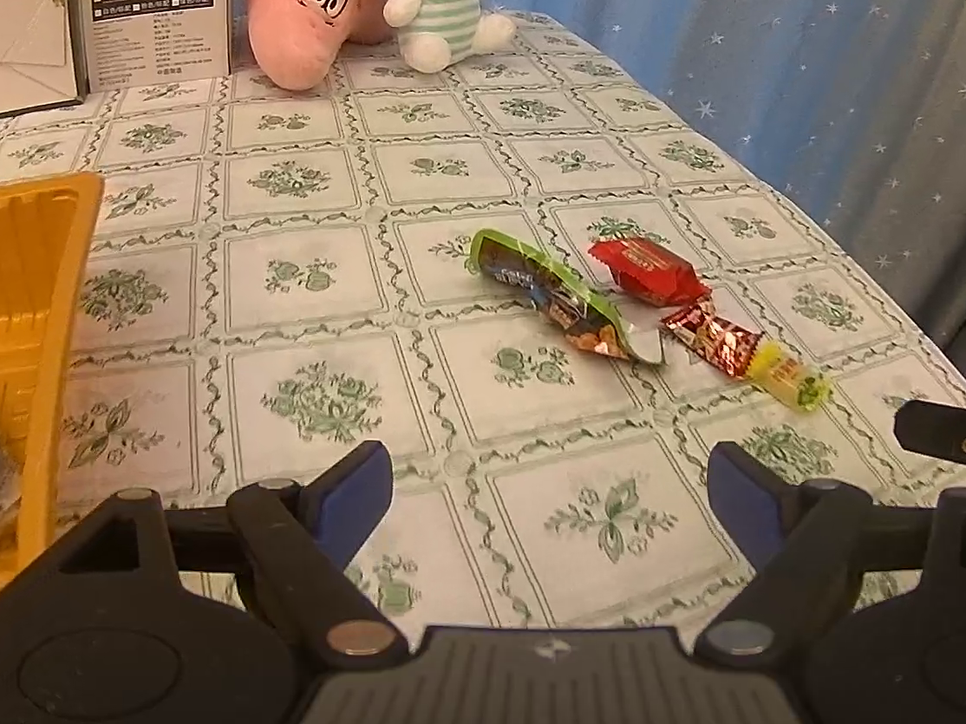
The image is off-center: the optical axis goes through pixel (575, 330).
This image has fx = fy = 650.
- Determine the vector, in cm, from the camera's origin to the red wrapper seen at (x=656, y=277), with components along x forward, y left, z up.
= (32.6, -5.3, 0.9)
